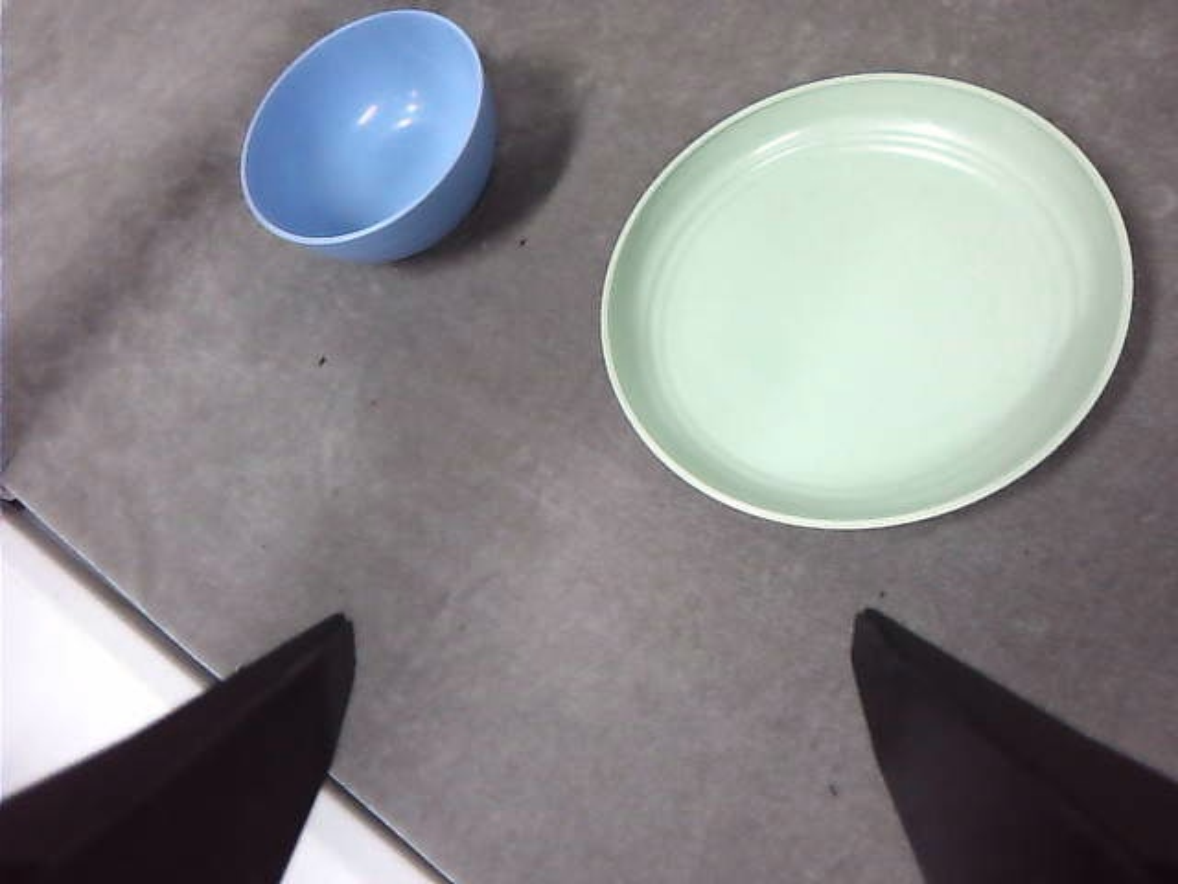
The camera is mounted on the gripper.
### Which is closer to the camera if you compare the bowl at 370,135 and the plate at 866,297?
the plate

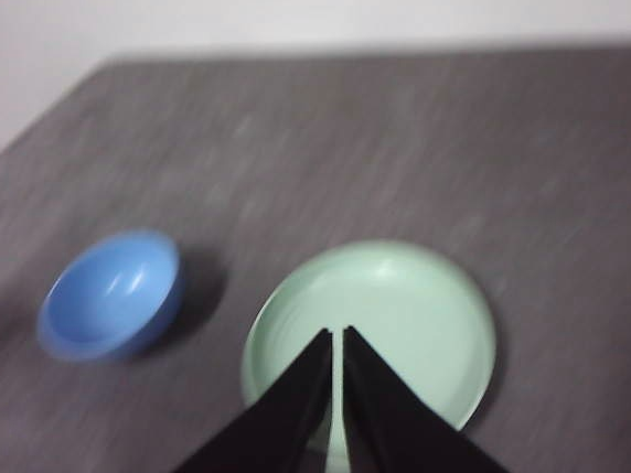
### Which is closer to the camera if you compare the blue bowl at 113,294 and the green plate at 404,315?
the green plate

